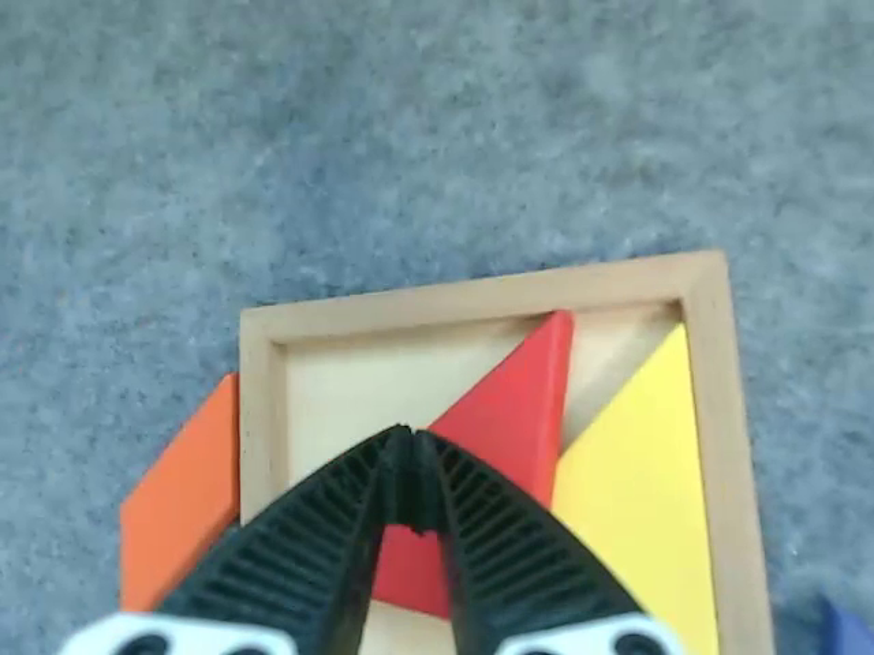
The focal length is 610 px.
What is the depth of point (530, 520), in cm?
9.7
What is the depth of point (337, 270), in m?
0.17
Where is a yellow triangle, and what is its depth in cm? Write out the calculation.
Position in the image: (630, 494)
Opposite edges: (554, 505), (702, 489)
Span in pixels = sqrt((702 - 554)^2 + (505 - 489)^2) = 149 px
Physical span: about 3.2 cm
Distance = focal length * physical span / span in pixels = 610 * 3.2 / 149 = 13.1 cm
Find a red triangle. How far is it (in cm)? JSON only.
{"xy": [505, 419], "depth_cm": 13.9}
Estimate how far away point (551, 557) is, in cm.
9.1
